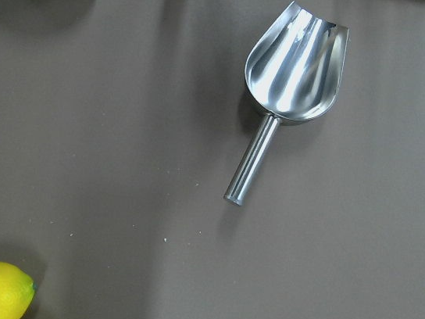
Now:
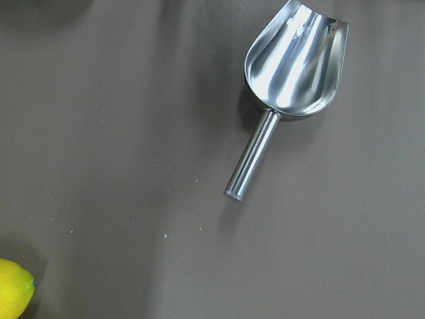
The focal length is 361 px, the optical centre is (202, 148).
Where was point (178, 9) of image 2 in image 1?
[179, 13]
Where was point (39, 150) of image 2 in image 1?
[39, 153]
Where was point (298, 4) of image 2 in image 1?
[299, 8]
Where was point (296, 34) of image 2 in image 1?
[297, 39]
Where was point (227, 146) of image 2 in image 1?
[227, 150]
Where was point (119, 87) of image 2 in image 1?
[119, 91]
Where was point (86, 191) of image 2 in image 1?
[86, 194]
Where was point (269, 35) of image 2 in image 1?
[270, 39]
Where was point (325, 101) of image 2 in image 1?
[325, 105]
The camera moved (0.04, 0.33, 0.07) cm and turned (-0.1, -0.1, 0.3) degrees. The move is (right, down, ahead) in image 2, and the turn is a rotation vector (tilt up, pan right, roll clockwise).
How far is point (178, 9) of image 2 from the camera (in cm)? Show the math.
Match in image 1: (179, 13)
Lens distortion: small
Without the rotation = (179, 13) rotated by (0.1, 0.1, -0.3) degrees = (179, 12)
Shift in y = 12 - 9 = 3 px, too small to triangulate
Depth ≈ 40.9 cm
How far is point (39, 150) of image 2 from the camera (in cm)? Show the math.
Match in image 1: (39, 153)
Lens distortion: small
Without the rotation = (39, 153) rotated by (0.1, 0.1, -0.3) degrees = (40, 153)
Shift in y = 153 - 150 = 3 px, too small to triangulate
Depth ≈ 38.4 cm
